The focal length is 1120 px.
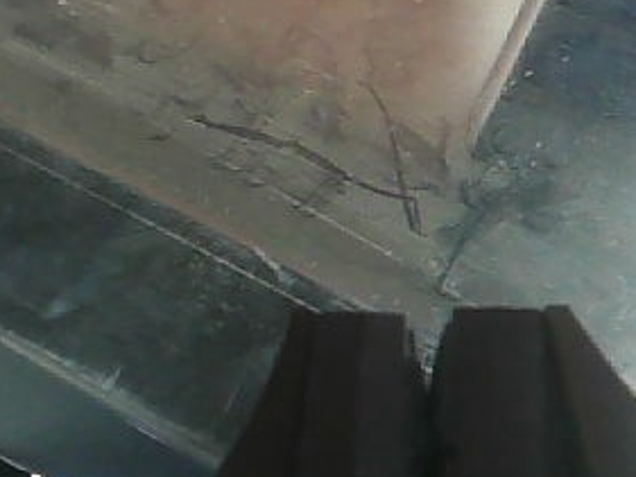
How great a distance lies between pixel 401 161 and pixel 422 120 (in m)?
0.011

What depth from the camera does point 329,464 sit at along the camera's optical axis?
0.288 ft

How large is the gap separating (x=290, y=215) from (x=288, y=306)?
2.0cm

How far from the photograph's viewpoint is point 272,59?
25.1 cm

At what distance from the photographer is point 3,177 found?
244 millimetres

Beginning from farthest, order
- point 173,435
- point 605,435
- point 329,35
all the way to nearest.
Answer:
1. point 329,35
2. point 173,435
3. point 605,435

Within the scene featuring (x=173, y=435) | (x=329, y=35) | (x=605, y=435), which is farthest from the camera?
(x=329, y=35)

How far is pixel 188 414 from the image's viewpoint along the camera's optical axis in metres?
0.223

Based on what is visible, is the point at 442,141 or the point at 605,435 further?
the point at 442,141

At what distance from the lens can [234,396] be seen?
0.223 meters

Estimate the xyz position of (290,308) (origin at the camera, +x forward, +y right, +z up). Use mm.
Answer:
(229, -5, -14)

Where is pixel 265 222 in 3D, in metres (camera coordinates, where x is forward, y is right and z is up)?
(0.237, -0.011, 0.003)

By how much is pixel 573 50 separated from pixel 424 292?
2.58 inches

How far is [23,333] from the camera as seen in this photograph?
0.756 ft

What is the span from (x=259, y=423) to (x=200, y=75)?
0.545 ft

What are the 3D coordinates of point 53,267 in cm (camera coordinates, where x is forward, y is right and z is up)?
(23.5, -5.3, -0.5)

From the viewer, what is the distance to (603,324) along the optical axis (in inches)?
8.66

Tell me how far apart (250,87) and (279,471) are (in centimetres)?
17.1

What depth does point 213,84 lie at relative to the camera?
250mm

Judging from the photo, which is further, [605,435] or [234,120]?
[234,120]

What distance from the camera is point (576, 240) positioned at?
228 mm

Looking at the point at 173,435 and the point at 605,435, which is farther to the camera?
the point at 173,435

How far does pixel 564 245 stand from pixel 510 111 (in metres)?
0.033
